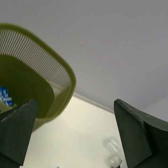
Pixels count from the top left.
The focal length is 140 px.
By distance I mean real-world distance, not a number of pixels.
[INFO] line length the spot at pixel (137,133) to the spot at pixel (59,86): 355 mm
[INFO] the spot at pixel (59,86) depth value: 425 mm
[INFO] farther target (the spot at pixel (137,133), the spot at pixel (32,128)): the spot at pixel (32,128)
[INFO] estimated depth of the spot at pixel (166,82): 846 mm
[INFO] the spot at pixel (130,12) depth from viewpoint: 550 mm
[INFO] camera depth of the spot at pixel (96,132): 767 mm
[INFO] estimated depth of the spot at pixel (73,134): 651 mm
